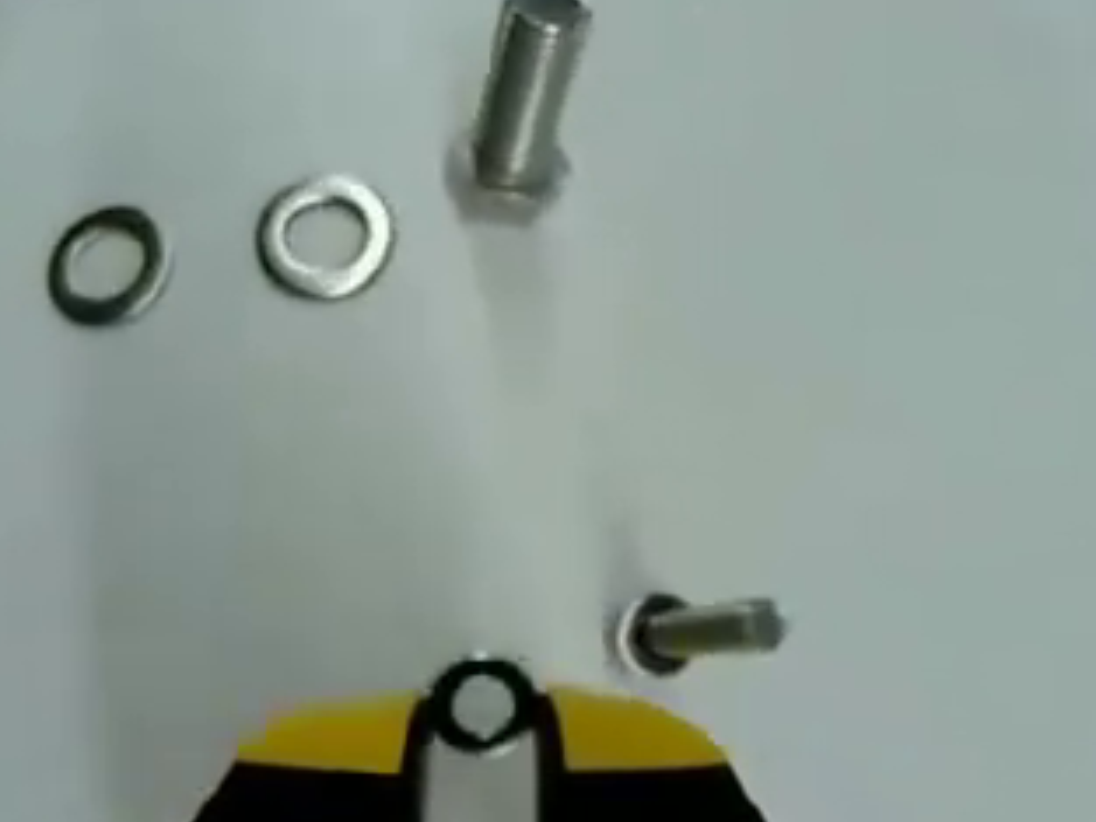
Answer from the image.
will need to grip the small washer at (306,281), how wide is it
Answer: approx. 35 mm
